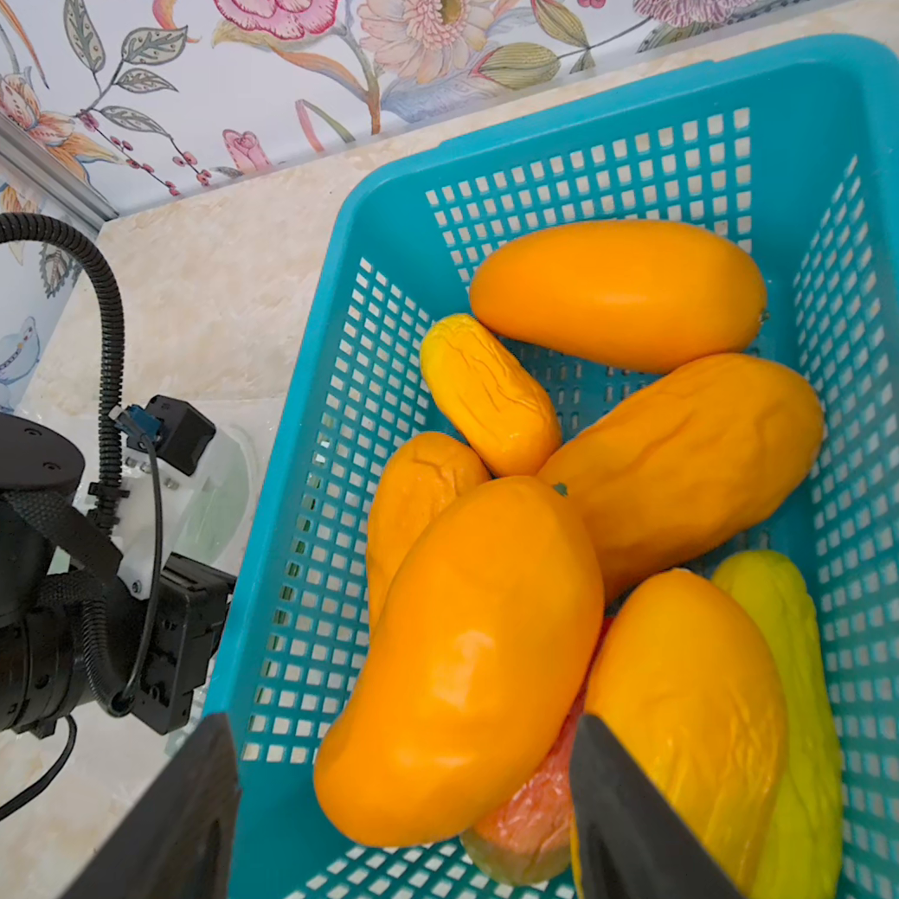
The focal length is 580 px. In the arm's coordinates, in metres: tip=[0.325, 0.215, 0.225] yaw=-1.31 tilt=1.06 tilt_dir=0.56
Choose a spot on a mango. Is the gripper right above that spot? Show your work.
Mango: pixel (462, 655)
Going straight down, the gripper lands at: (638, 778)
Error right in the picture ≈ -0.033 m
Error up in the picture ≈ 0.033 m
Picture right, in the arm's axes = (cos(yaw), sin(yaw)) = (cos(-1.31), sin(-1.31)) = (0.258, -0.966)
Picture up, in the arm's axes = (-sin(yaw), cos(yaw)) = (0.966, 0.258)
Move = error right × picture right + error up × picture up = -0.033 × (0.258, -0.966) + 0.033 × (0.966, 0.258) = (0.023, 0.040) m
New position = tip + move = (0.325, 0.215) + (0.023, 0.040) = (0.348, 0.255) m
Length of the move = √(0.023² + 0.040²) = 0.046 m
Lined up (within 0.02 m)? 0.046 ≥ 0.02, so no
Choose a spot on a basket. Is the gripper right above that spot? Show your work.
Basket: pixel (894, 484)
Going straight down, the gripper lands at: (638, 778)
Error right in the picture ≈ 0.107 m
Error up in the picture ≈ 0.076 m
Picture right, in the arm's axes = (cos(yaw), sin(yaw)) = (cos(-1.31), sin(-1.31)) = (0.258, -0.966)
Picture up, in the arm's axes = (-sin(yaw), cos(yaw)) = (0.966, 0.258)
Move = error right × picture right + error up × picture up = 0.107 × (0.258, -0.966) + 0.076 × (0.966, 0.258) = (0.101, -0.084) m
New position = tip + move = (0.325, 0.215) + (0.101, -0.084) = (0.426, 0.131) m
Length of the move = √(0.101² + (-0.084)²) = 0.131 m
Lined up (within 0.02 m)? 0.131 ≥ 0.02, so no
